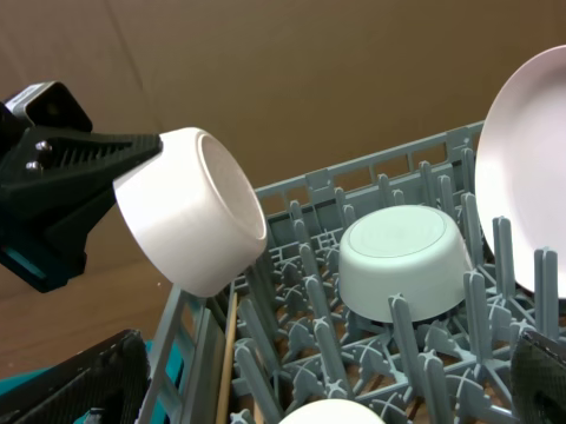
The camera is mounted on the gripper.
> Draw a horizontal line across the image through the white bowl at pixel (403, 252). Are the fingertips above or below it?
below
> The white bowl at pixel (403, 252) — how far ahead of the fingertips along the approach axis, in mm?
174 millimeters
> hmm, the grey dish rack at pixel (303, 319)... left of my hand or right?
left
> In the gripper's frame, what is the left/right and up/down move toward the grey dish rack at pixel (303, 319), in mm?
left 24 millimeters, down 167 millimeters
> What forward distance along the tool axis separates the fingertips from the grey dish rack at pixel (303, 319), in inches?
8.2 inches
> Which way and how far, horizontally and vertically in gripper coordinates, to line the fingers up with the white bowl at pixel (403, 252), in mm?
right 55 millimeters, down 75 millimeters
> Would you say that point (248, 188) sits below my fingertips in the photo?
no
